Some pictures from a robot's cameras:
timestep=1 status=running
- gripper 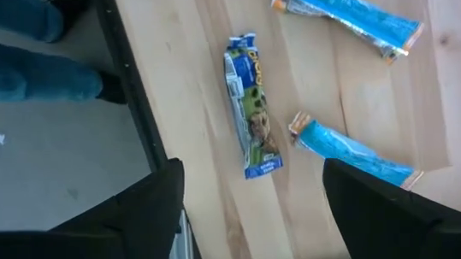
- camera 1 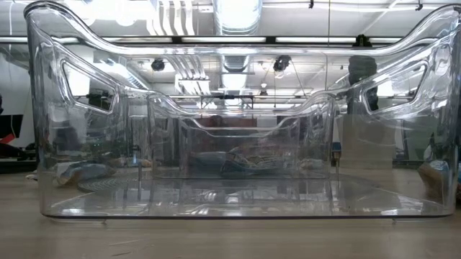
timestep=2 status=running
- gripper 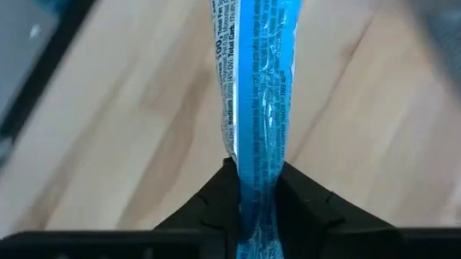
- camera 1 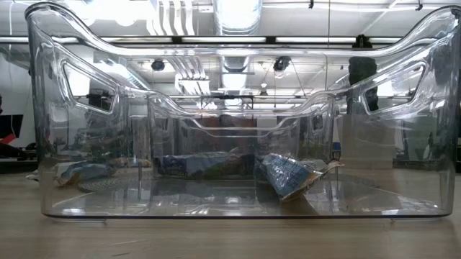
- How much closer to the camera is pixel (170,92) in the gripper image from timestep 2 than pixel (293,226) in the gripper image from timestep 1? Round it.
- 10 cm
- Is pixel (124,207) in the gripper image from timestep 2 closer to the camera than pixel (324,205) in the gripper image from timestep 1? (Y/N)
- Y
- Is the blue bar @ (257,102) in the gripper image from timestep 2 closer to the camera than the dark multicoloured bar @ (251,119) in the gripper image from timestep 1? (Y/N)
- Y
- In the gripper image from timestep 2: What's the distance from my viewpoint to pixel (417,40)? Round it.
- 18 cm
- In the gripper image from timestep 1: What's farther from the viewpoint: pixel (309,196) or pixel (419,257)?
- pixel (309,196)
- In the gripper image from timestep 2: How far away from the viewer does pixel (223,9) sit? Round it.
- 8 cm
